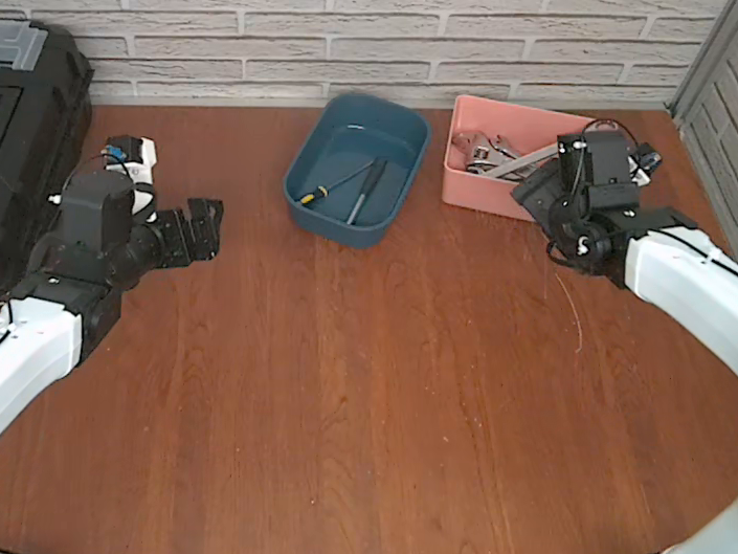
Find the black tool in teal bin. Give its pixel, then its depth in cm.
(367, 168), 114.3 cm
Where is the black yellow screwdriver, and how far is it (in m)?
(316, 192), 1.105 m
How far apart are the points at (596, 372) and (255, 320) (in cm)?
43.2
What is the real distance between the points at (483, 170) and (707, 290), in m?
0.565
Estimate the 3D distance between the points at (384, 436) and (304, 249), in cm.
27.7
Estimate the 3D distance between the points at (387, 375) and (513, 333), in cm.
17.7
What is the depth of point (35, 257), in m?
0.697
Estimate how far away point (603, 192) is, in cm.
71.9
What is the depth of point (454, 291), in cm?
101.5
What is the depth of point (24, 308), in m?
0.613
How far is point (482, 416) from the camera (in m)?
0.910
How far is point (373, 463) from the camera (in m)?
0.874
